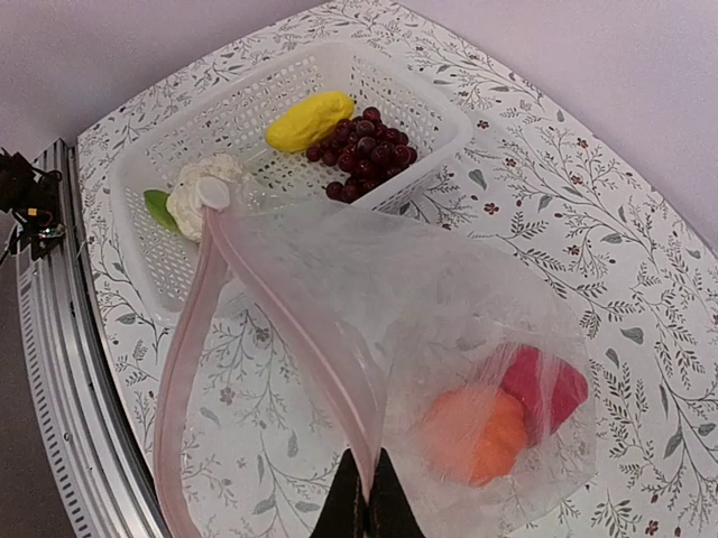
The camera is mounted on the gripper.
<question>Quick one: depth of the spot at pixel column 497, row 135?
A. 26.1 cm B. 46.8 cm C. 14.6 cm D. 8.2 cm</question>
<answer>B</answer>
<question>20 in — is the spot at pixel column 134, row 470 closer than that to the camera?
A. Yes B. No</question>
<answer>A</answer>
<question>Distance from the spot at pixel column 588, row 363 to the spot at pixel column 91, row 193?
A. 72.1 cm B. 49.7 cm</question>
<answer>A</answer>
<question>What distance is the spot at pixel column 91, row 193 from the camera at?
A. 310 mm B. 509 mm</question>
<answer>B</answer>
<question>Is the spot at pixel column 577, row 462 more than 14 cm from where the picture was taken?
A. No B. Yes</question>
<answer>B</answer>
